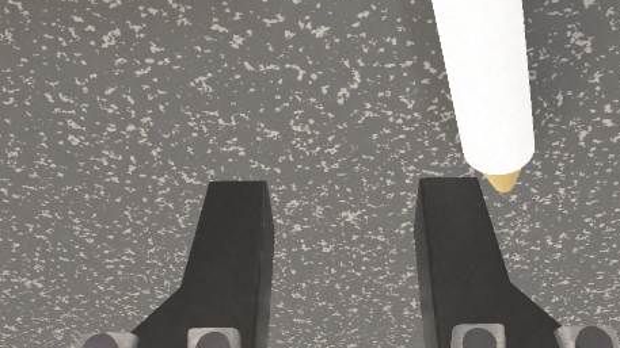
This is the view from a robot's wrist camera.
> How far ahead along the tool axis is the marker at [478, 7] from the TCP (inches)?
1.5 in
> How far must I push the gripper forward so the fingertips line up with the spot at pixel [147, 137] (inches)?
2.3 in
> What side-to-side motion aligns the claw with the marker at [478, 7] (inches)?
Right 1.1 in
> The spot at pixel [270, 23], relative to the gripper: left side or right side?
Left
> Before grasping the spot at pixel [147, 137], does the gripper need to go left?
Yep
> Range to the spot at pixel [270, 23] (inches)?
6.4 in
